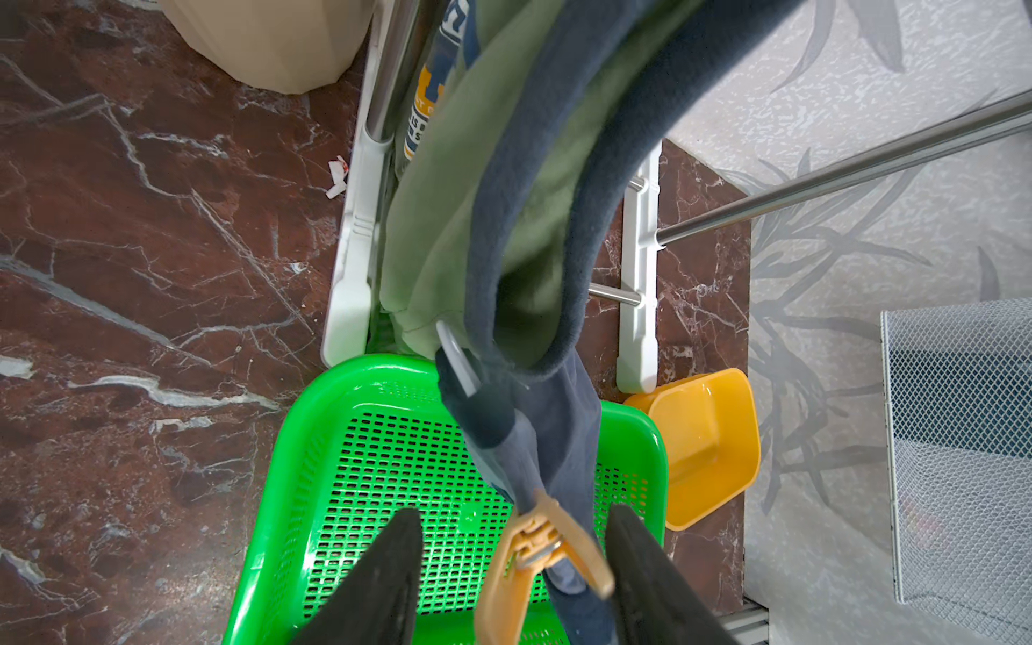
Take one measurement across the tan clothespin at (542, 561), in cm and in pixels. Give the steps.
True size ≈ 3.4 cm
Edges: (480, 593), (590, 537)
Apparent size = sqrt((590 - 480)^2 + (593 - 537)^2) = 123 px
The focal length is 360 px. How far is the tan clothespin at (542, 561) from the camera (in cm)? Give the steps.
Distance = focal length * true size / apparent size = 360 * 3.4 / 123 = 10.0 cm
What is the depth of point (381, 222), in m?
0.323
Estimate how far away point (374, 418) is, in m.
0.343
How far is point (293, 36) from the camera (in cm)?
26.0
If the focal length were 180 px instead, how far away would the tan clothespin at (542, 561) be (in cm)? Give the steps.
Distance = focal length * true size / apparent size = 180 * 3.4 / 123 = 5.0 cm
